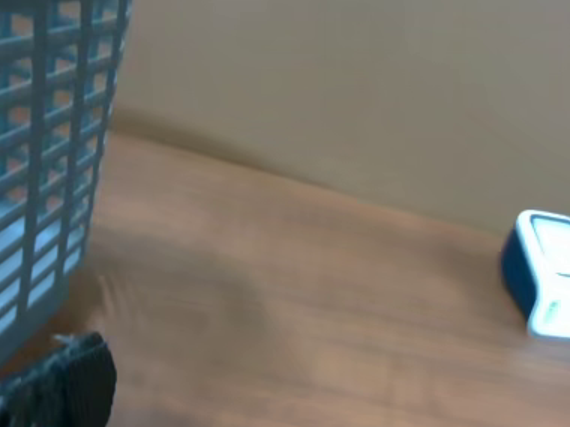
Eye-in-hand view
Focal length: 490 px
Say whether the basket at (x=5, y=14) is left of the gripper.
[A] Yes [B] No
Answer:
A
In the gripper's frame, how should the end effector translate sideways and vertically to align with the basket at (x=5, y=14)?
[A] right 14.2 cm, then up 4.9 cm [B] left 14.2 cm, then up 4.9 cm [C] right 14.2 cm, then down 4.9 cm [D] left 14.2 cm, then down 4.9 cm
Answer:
B
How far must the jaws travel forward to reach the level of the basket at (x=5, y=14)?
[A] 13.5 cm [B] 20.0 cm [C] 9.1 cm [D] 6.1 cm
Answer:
A
